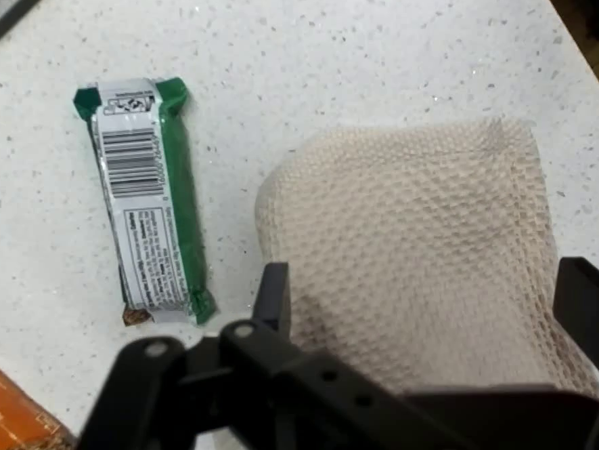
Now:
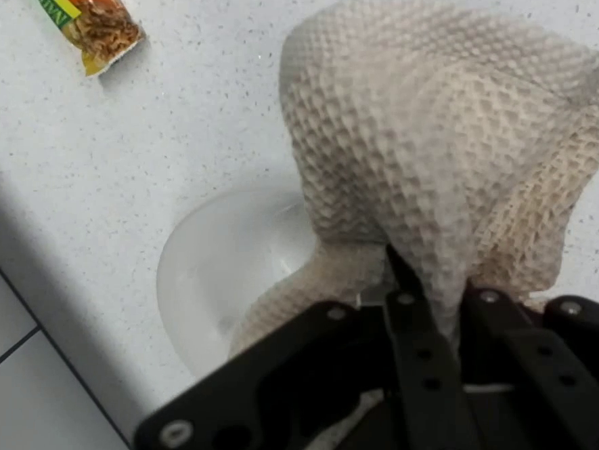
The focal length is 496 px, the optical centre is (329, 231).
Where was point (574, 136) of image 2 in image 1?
moved
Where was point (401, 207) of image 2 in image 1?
moved
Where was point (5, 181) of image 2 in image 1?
out of view
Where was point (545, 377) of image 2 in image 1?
on the gripper
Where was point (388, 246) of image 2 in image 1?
moved
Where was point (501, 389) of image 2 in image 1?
on the gripper
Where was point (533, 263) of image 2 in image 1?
moved
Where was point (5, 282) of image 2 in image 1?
out of view
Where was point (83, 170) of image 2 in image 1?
out of view
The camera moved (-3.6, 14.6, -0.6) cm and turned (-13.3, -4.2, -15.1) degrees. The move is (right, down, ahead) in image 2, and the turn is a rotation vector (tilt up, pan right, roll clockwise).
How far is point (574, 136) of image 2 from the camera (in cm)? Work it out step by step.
In image 1: it moved, so can't triangulate
Depth ≈ 15.5 cm
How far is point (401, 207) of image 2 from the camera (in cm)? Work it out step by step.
In image 1: it moved, so can't triangulate
Depth ≈ 13.3 cm
